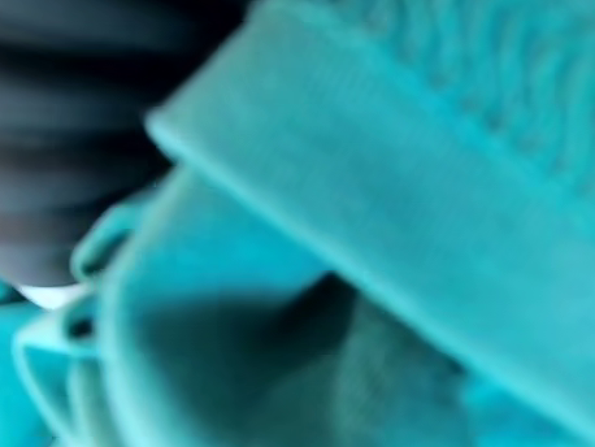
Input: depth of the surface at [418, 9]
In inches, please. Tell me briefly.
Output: Somewhere near 2.2 inches.
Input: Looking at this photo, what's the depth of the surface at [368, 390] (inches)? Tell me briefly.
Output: 2.6 inches, roughly.
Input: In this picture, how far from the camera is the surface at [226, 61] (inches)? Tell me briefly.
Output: That's 2.2 inches.
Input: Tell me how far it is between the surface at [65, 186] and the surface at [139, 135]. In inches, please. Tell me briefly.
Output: 0.7 inches
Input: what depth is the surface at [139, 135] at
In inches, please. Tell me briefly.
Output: The surface at [139, 135] sits about 2.7 inches away.
